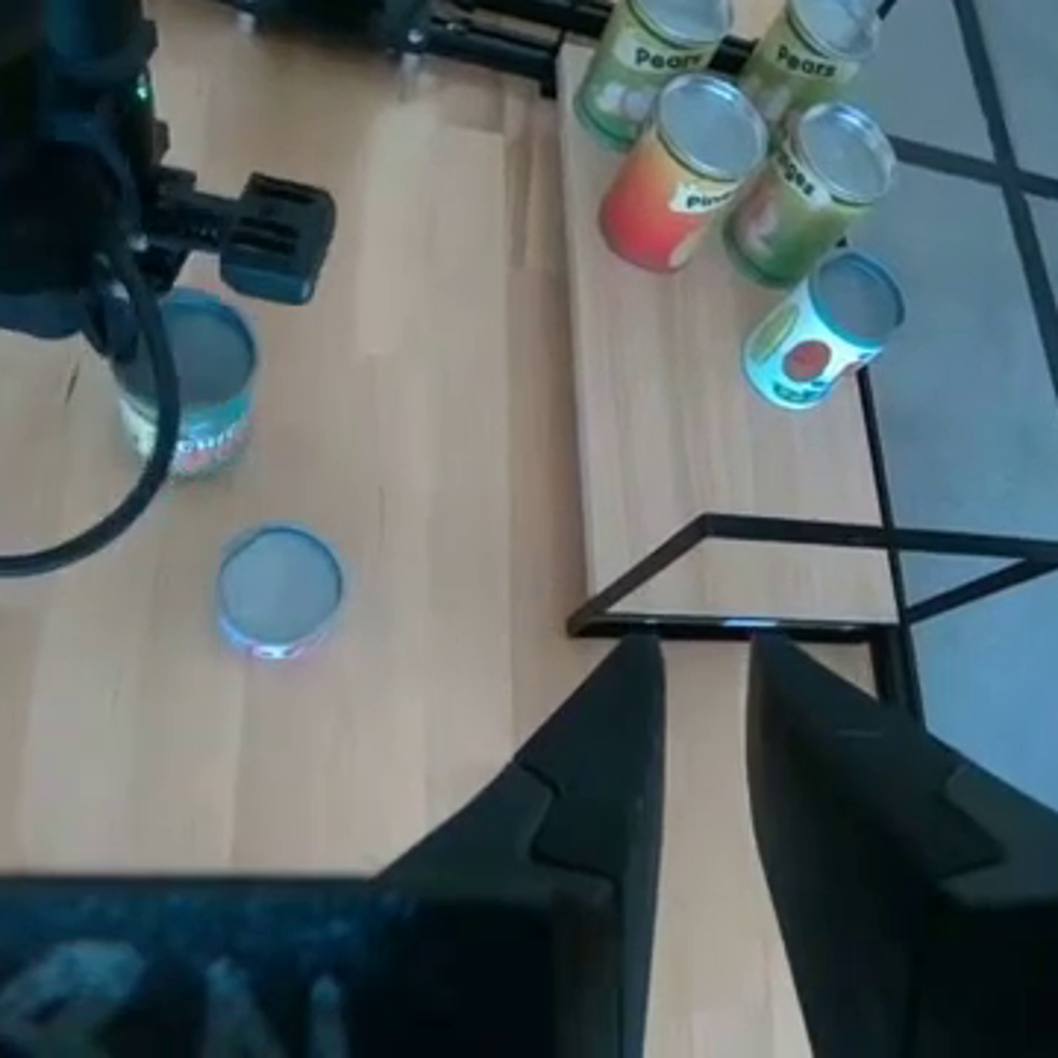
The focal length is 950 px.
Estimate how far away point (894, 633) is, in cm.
59.3
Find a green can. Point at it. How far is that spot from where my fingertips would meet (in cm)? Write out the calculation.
Where the fingertips would meet: at (687, 684), depth ≈ 10.9 cm
Green can: at (821, 180), depth ≈ 55.6 cm
Forward = object depth - fingertip depth = 55.6 - 10.9 = 44.7 cm
Right of the fingertips ≈ 12.3 cm
Down from the fingertips ≈ -21.9 cm
Straight-line distance = sqrt(forward^2 + right^2 + down^2) = sqrt(44.7^2 + 12.3^2 + (-21.9)^2) = 51.3 cm
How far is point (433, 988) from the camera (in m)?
0.034
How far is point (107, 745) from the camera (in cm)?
45.0
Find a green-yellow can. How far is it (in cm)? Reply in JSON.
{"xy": [815, 45], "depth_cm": 60.0}
